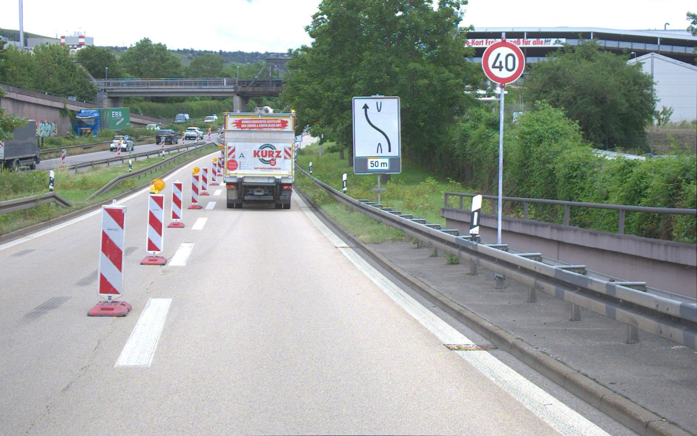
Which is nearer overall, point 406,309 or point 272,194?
point 406,309

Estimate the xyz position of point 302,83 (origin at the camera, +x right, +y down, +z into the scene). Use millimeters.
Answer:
(-2542, -7646, 73305)

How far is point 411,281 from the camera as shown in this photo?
20.1 metres

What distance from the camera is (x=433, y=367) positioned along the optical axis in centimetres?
1102

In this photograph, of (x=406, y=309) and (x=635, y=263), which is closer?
(x=635, y=263)

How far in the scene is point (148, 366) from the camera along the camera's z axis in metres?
10.9

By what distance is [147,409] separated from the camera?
346 inches

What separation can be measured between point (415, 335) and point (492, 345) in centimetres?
109

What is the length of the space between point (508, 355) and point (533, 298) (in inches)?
169

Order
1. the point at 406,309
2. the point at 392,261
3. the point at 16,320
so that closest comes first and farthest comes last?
the point at 16,320
the point at 406,309
the point at 392,261

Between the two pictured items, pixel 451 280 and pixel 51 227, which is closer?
pixel 451 280

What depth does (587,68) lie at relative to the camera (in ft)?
222

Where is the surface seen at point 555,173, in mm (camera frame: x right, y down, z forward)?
(6100, -1159, 36154)

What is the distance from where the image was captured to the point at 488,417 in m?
8.65

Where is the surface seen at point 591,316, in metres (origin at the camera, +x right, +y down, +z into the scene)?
(2.62, 1.09, 13.27)

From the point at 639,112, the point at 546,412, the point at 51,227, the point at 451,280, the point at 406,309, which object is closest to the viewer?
the point at 546,412

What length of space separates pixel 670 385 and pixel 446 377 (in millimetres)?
1981

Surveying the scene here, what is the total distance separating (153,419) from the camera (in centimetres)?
840

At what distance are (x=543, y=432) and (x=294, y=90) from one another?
222 ft

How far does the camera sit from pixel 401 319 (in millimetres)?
14852

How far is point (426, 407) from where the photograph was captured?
29.6 ft

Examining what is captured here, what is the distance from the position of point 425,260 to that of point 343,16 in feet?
129

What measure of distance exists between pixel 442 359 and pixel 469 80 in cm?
4633
